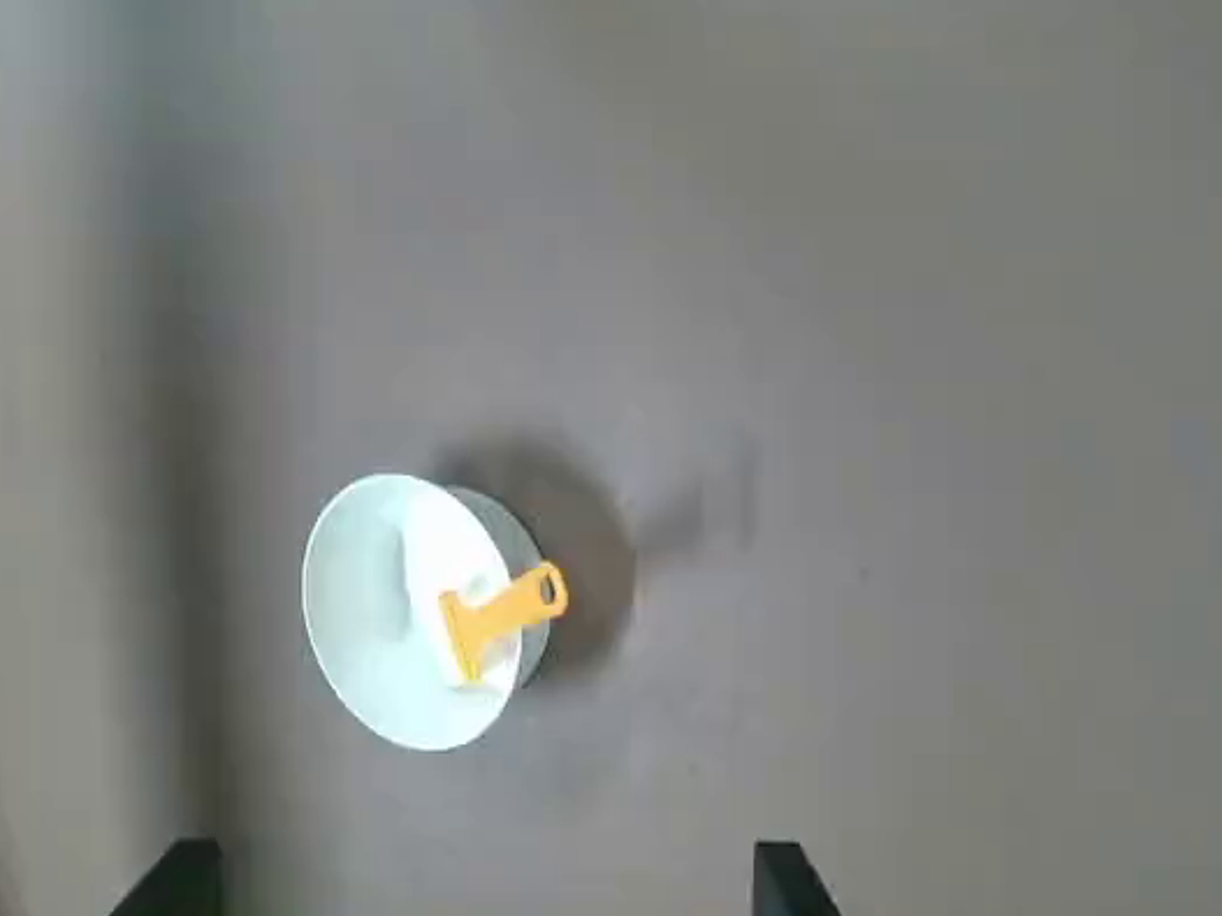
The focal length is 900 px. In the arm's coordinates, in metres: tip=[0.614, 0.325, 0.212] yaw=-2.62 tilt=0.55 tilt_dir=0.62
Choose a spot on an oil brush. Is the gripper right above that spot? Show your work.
Oil brush: at (513, 613)
Spot straight below the gripper: (819, 600)
Gap right in the picture: about -0.100 m
Gap up in the picture: about -0.005 m
Picture right, in the arm's axes = (cos(yaw), sin(yaw)) = (cos(-2.62), sin(-2.62)) = (-0.867, -0.498)
Picture up, in the arm's axes = (-sin(yaw), cos(yaw)) = (0.498, -0.867)
Move = gap right * picture right + gap up * picture up = -0.100 * (-0.867, -0.498) + (-0.005) * (0.498, -0.867) = (0.084, 0.054) m
New position = tip + move = (0.614, 0.325) + (0.084, 0.054) = (0.698, 0.379) m
Distance to move = sqrt(0.084^2 + 0.054^2) = 0.100 m
Lined up (within 0.02 m)? 0.100 >= 0.02, so no
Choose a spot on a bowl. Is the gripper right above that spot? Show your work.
Bowl: at (367, 627)
Spot straight below the gripper: (819, 600)
Gap right in the picture: about -0.203 m
Gap up in the picture: about -0.033 m
Picture right, in the arm's axes = (cos(yaw), sin(yaw)) = (cos(-2.62), sin(-2.62)) = (-0.867, -0.498)
Picture up, in the arm's axes = (-sin(yaw), cos(yaw)) = (0.498, -0.867)
Move = gap right * picture right + gap up * picture up = -0.203 * (-0.867, -0.498) + (-0.033) * (0.498, -0.867) = (0.160, 0.130) m
New position = tip + move = (0.614, 0.325) + (0.160, 0.130) = (0.774, 0.455) m
Distance to move = sqrt(0.160^2 + 0.130^2) = 0.206 m
Lined up (within 0.02 m)? 0.206 >= 0.02, so no
